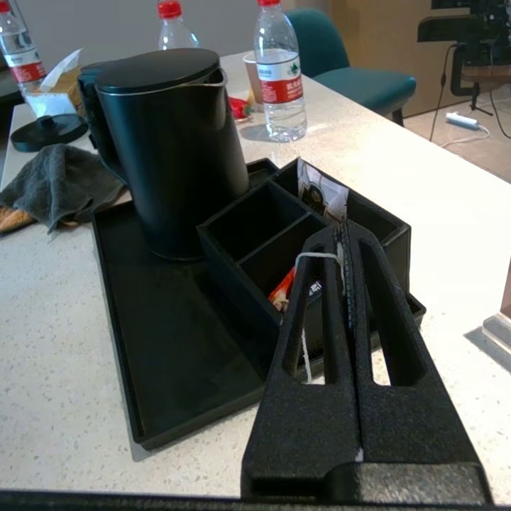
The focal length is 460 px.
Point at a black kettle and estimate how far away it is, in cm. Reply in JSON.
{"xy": [163, 133], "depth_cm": 42.2}
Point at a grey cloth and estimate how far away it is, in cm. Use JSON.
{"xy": [62, 187], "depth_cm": 62.0}
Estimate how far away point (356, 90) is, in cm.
159.4
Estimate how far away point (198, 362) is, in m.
0.383
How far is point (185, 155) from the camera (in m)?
0.439
